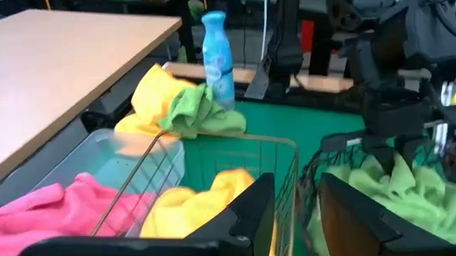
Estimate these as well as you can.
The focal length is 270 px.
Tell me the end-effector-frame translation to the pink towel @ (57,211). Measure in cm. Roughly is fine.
left 31; down 18; forward 23
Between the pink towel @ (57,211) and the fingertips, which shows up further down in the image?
the pink towel @ (57,211)
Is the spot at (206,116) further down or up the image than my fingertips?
up
